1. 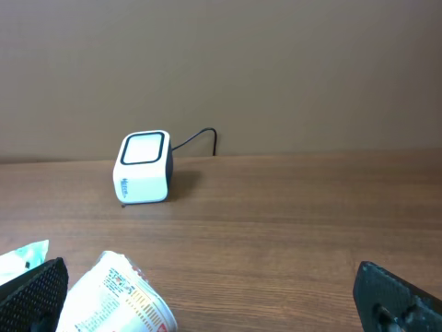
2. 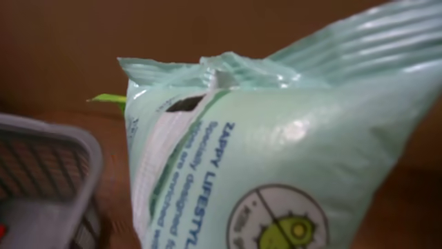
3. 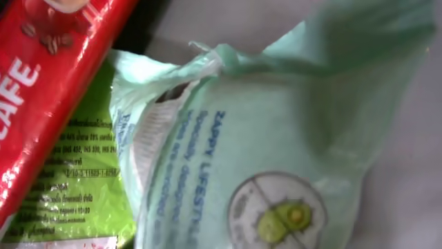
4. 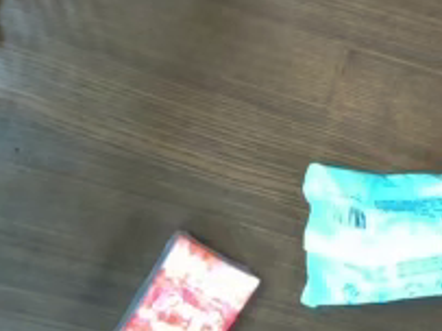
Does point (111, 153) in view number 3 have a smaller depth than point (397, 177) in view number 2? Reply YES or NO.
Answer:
YES
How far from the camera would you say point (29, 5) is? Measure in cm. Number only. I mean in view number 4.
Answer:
40.7
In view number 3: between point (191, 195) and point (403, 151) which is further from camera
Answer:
point (403, 151)
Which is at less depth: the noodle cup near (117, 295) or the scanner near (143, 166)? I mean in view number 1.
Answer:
noodle cup
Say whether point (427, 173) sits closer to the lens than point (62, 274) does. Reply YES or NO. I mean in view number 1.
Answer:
NO
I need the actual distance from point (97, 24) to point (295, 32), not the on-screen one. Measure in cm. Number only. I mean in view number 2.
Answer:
40.5
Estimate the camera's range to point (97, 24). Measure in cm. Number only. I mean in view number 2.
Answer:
46.3
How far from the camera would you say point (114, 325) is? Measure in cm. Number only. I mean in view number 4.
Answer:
41.1
